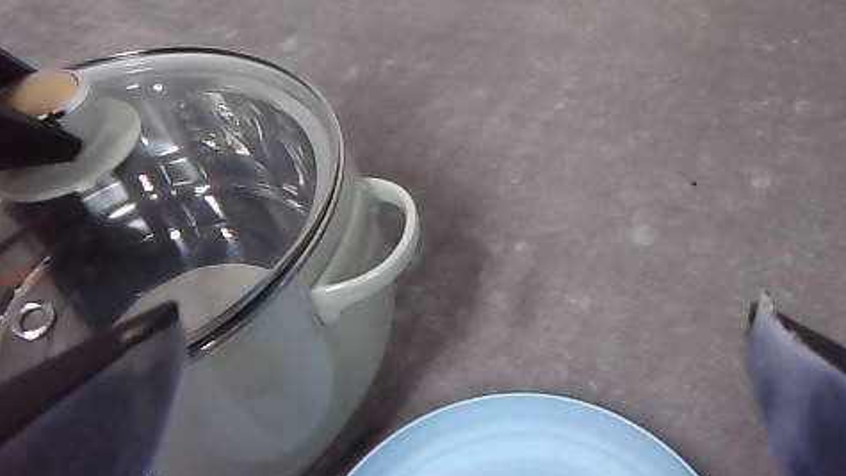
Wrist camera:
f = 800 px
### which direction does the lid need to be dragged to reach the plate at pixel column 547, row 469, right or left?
Right

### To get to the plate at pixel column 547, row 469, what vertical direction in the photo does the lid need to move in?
Down

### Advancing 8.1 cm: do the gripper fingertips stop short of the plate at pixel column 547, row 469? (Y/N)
Y

